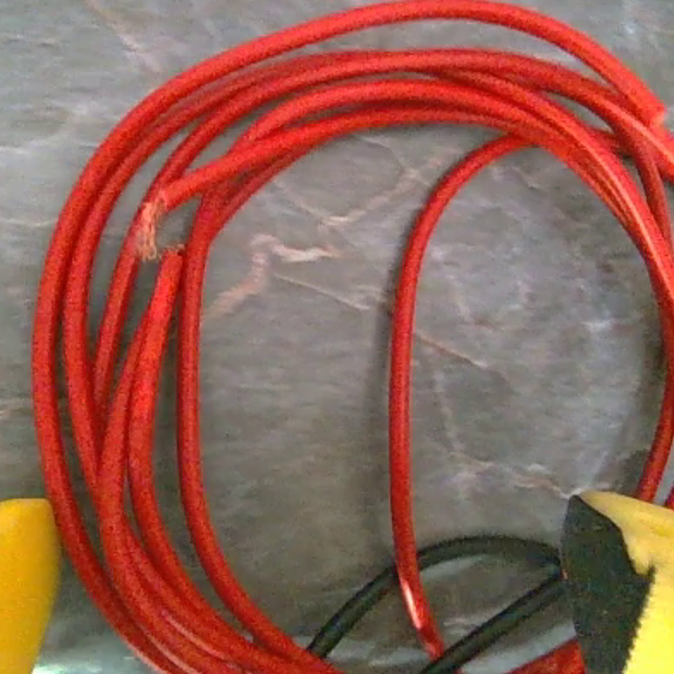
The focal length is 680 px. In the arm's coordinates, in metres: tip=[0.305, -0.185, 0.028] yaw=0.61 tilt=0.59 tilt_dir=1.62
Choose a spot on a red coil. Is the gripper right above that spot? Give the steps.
Red coil: at (109, 435)
Going straight down, the gripper lands at: (273, 499)
Offset right in the picture ≈ -0.026 m
Offset up in the picture ≈ 0.013 m
Picture right, in the arm's axes = (cos(yaw), sin(yaw)) = (cos(0.61), sin(0.61)) = (0.820, 0.573)
Picture up, in the arm's axes = (-sin(yaw), cos(yaw)) = (-0.573, 0.820)
Move = offset right * picture right + offset up * picture up = -0.026 * (0.820, 0.573) + 0.013 * (-0.573, 0.820) = (-0.029, -0.004) m
New position = tip + move = (0.305, -0.185) + (-0.029, -0.004) = (0.276, -0.189) m
Distance to move = sqrt((-0.029)^2 + (-0.004)^2) = 0.029 m
Lined up (within 0.02 m)? 0.029 >= 0.02, so no
